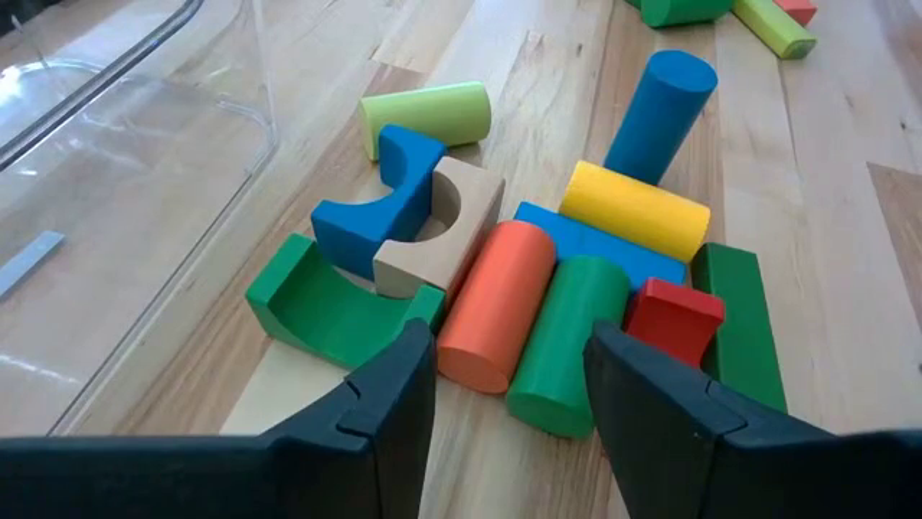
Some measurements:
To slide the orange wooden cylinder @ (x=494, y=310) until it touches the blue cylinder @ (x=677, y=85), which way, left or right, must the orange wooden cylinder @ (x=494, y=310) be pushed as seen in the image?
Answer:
Right.
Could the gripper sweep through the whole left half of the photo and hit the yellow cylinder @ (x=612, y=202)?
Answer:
No.
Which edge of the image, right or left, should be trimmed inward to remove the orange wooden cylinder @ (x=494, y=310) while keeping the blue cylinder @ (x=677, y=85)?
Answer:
Left.
